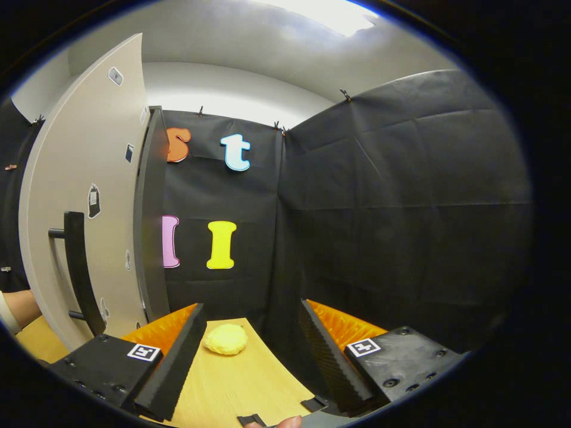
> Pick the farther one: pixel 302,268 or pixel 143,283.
Pixel 302,268.
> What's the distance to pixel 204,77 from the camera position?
Approx. 95.3 cm.
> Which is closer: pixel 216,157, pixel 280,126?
Pixel 216,157.
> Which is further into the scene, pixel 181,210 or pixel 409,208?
Pixel 181,210.
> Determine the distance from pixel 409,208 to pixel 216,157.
Approx. 87.7 cm.
